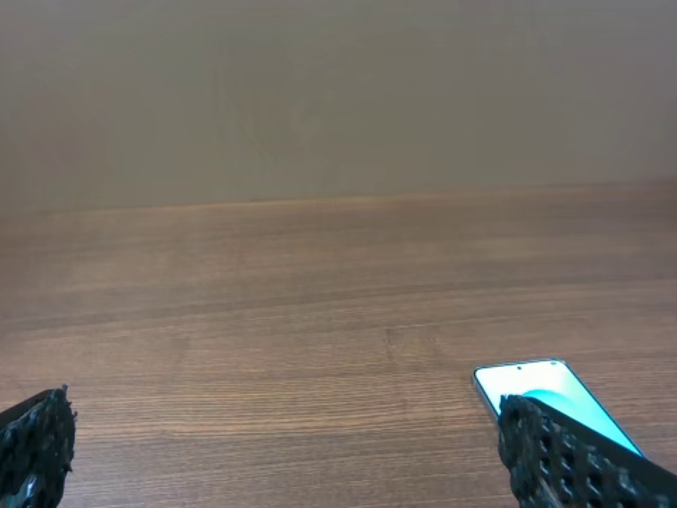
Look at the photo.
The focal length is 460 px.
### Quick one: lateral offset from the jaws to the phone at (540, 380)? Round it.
Right: 7 in.

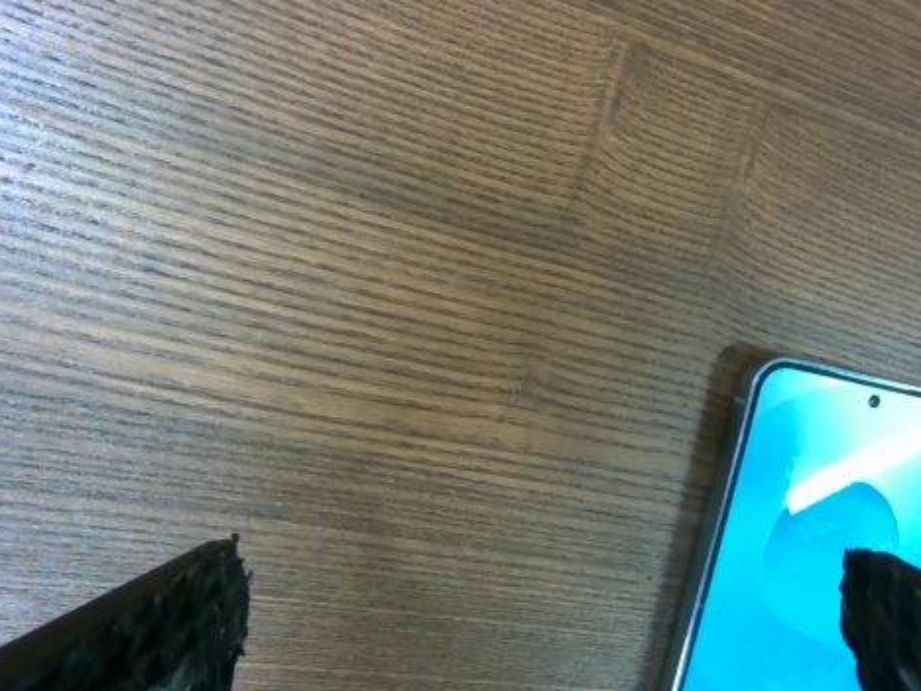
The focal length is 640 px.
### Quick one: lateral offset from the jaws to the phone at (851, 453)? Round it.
Right: 3 in.

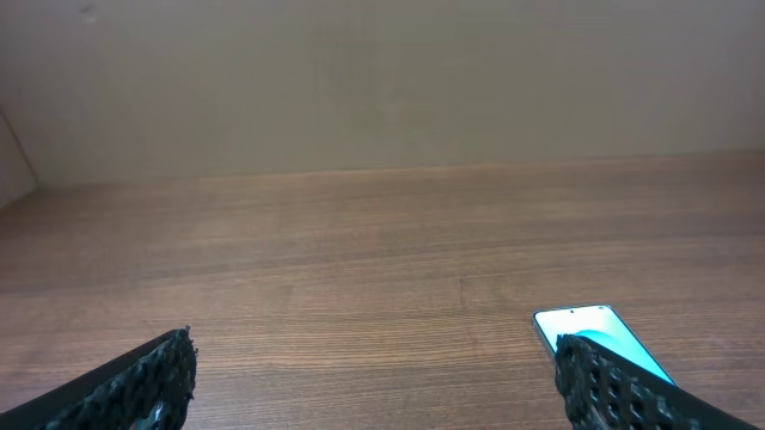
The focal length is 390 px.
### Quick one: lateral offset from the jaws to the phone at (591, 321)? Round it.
Right: 7 in.

